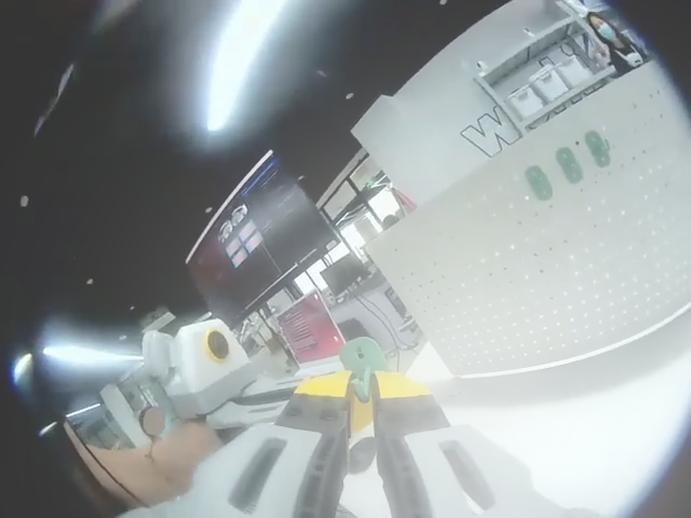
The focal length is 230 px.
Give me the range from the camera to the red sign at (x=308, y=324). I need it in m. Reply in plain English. The camera is separated from the red sign at (x=308, y=324) by 0.76 meters.
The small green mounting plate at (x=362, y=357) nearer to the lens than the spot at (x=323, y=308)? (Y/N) Y
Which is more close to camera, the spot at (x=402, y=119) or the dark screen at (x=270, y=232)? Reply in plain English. The nearer to the camera, of the spot at (x=402, y=119) and the dark screen at (x=270, y=232), is the dark screen at (x=270, y=232).
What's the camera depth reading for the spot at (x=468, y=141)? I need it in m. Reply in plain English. The estimated depth of the spot at (x=468, y=141) from the camera is 2.15 meters.
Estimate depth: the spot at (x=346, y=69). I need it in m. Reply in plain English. From where the picture was taken, the spot at (x=346, y=69) is about 1.68 meters away.
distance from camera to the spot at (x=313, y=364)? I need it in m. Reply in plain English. From the viewpoint of this photo, the spot at (x=313, y=364) is 0.80 meters away.
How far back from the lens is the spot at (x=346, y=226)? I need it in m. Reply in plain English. Along the camera's viewing axis, the spot at (x=346, y=226) is 4.77 meters out.
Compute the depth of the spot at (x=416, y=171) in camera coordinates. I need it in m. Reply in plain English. Looking through the camera, the spot at (x=416, y=171) is about 2.61 meters away.
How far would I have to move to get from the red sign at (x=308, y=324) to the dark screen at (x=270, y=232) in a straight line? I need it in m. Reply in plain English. The distance of the red sign at (x=308, y=324) from the dark screen at (x=270, y=232) is about 0.34 meters.
